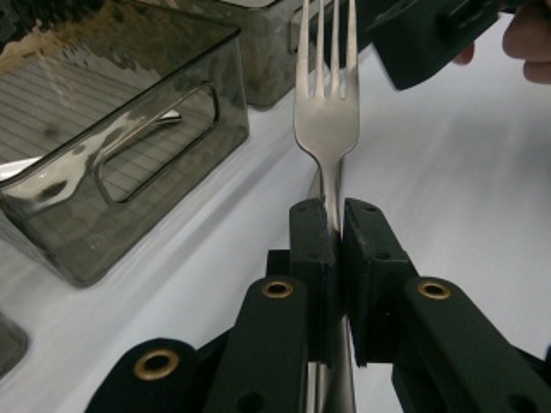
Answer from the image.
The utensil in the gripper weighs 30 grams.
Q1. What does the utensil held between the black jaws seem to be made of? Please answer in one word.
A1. Metal

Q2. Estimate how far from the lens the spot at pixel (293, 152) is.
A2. 259mm

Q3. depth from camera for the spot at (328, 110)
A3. 139mm

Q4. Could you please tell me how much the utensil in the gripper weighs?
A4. The utensil in the gripper weighs 30 grams.

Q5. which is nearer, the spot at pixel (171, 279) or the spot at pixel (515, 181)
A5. the spot at pixel (171, 279)

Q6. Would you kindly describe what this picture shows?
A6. A black gripper holds a silver fork above a white surface, with see-through grey bins to the left and part of a hand at the upper right.

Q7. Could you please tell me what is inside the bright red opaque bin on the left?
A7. The bin is grey and see-through, not red.

